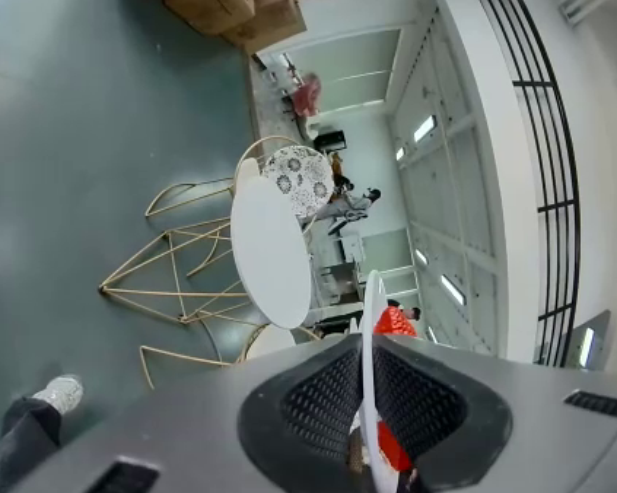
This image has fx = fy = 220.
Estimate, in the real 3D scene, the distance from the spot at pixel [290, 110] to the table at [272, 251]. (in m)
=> 4.6 meters
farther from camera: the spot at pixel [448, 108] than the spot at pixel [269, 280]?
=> yes
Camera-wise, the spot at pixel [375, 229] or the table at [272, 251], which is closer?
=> the table at [272, 251]
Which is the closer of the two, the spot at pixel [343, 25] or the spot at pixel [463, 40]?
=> the spot at pixel [463, 40]
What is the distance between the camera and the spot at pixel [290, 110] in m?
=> 4.3 meters
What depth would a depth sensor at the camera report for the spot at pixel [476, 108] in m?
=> 1.5 meters
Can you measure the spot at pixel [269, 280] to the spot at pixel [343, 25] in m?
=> 3.7 meters
